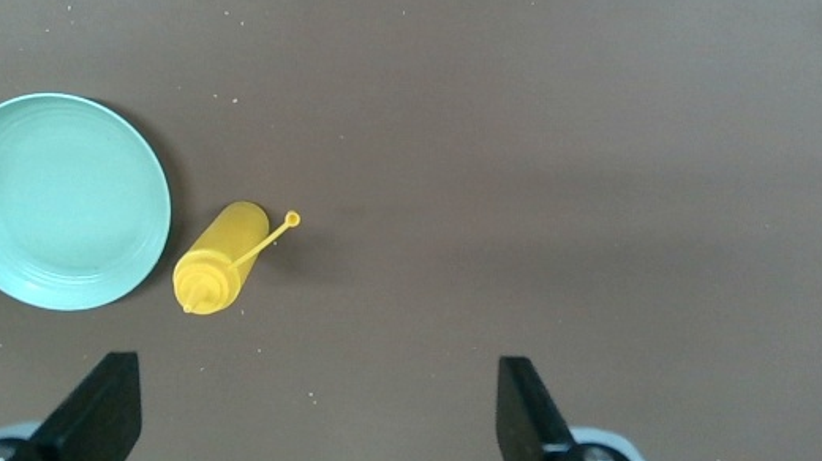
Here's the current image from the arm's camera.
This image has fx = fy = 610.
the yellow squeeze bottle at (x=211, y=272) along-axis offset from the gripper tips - 25 cm.
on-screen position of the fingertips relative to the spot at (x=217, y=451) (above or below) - Above.
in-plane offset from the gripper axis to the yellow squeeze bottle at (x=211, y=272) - 9 cm to the left and 5 cm down.
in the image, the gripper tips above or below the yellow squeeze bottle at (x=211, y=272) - Below.
